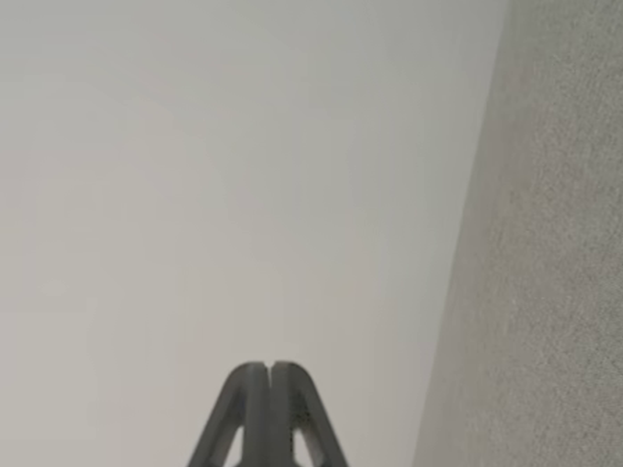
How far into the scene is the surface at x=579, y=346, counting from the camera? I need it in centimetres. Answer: About 27.2cm from the camera.
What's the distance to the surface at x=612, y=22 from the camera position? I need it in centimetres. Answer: Roughly 26.7cm from the viewpoint.
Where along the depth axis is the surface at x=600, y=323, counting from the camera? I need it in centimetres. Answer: It's 25.9cm away.
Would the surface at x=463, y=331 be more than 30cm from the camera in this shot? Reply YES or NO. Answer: YES.
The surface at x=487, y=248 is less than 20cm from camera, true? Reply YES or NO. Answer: NO.
